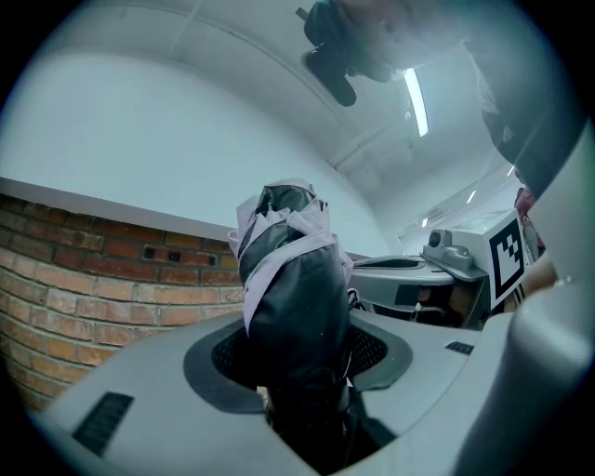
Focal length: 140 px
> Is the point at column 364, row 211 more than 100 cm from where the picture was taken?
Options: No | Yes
Yes
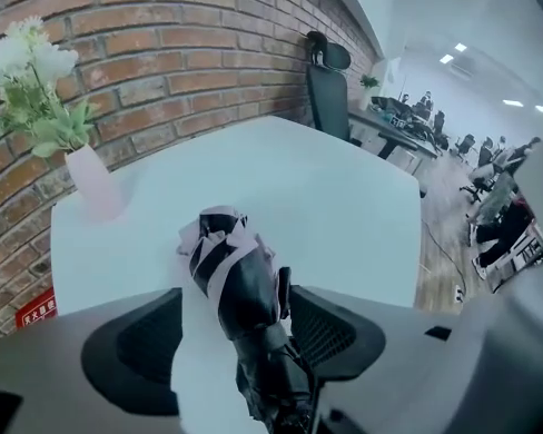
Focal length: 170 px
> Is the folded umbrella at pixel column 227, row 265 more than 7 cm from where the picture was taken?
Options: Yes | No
Yes
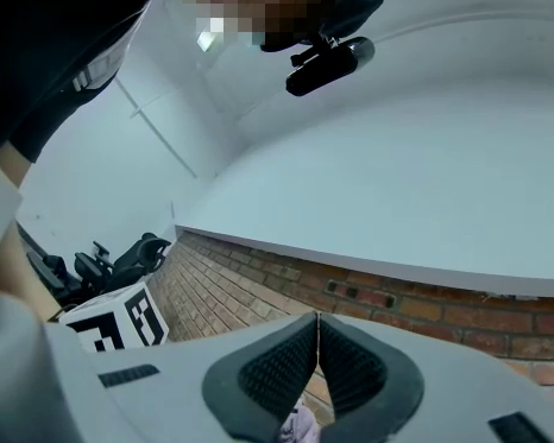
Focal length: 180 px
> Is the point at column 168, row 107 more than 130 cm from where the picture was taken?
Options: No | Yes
Yes
